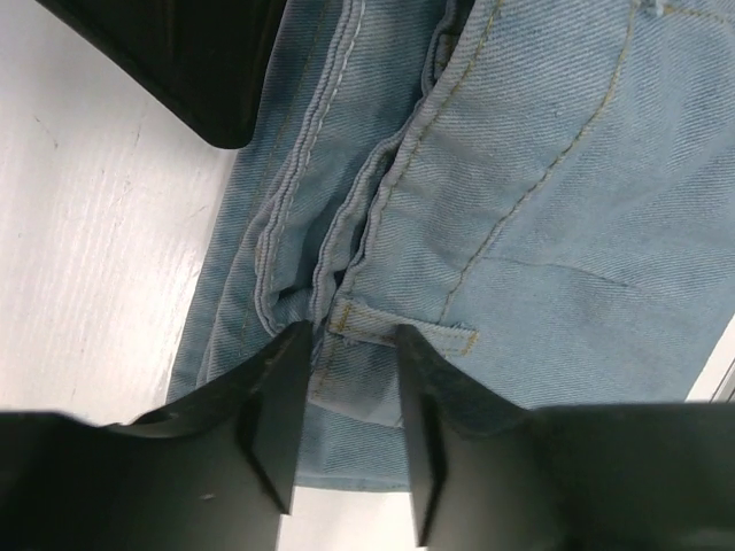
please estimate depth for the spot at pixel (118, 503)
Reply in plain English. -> That's 0.044 m.
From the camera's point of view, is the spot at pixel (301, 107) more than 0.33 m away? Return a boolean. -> false
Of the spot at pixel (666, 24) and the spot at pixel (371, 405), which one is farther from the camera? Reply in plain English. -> That's the spot at pixel (371, 405).
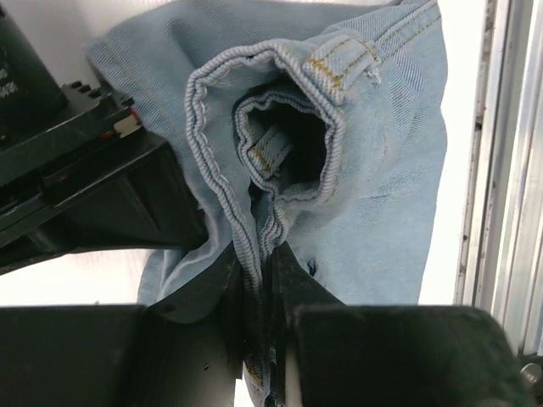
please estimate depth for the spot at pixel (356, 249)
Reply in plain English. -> That's 0.244 m.
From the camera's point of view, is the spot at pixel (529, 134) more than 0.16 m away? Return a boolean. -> true
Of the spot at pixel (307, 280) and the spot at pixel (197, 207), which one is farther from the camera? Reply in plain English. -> That's the spot at pixel (197, 207).
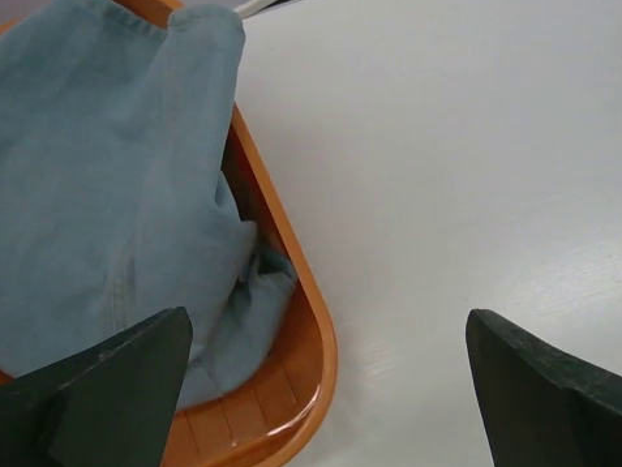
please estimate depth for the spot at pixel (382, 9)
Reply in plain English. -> That's 0.577 m.
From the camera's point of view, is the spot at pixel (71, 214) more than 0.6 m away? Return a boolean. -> false
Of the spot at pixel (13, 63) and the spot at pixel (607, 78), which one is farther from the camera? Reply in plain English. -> That's the spot at pixel (607, 78).
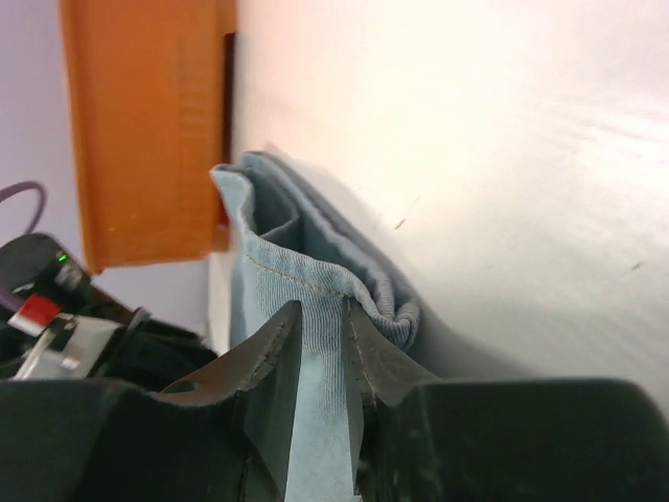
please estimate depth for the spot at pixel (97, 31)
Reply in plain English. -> That's 0.397 m.
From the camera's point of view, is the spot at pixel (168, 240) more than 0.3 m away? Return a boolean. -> true
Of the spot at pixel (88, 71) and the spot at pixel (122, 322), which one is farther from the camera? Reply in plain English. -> That's the spot at pixel (88, 71).
